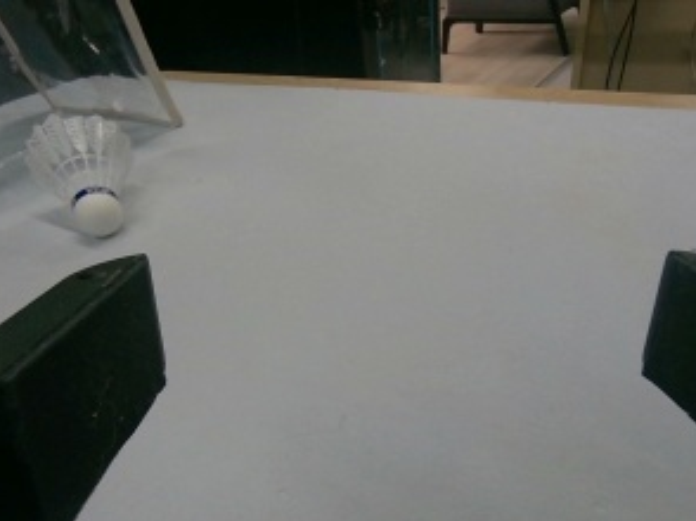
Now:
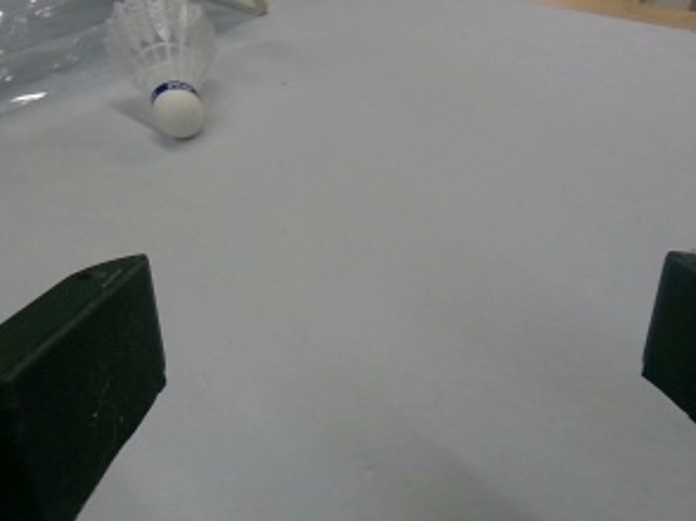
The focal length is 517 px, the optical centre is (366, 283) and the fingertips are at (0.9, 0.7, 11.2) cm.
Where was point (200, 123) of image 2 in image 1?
[120, 221]
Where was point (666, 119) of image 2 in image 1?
[530, 171]
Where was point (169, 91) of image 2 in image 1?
[88, 195]
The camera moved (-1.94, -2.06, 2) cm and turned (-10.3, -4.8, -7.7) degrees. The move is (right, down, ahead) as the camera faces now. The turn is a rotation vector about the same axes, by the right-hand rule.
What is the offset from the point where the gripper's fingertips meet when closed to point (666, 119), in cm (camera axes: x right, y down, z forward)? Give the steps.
Same point in image 1: (530, 171)
Lens distortion: small
Without the rotation = (530, 171) rotated by (10.3, 4.8, 7.7) degrees = (611, 92)
Parallax in x = 611 - 666 = -55 px
Pixels from centre = 611 - 366 = 245 px
Depth = (focal length * move right - pixels from centre * move ahead) / parallax = (517 * (-1.94) - 245 * 2) / (-55) = (-1002.98 - 490) / (-55) = -1492.98 / (-55) = 27.1 cm
Right of the camera ~ 15.9 cm
Down from the camera ~ -8.7 cm
From the fingertips = (right, down, depth) - fingertips = (15.9, -8.7, 27.1) - (0.9, 0.7, 11.2) = (15.0, -9.4, 15.9) cm
Between the fingers? no
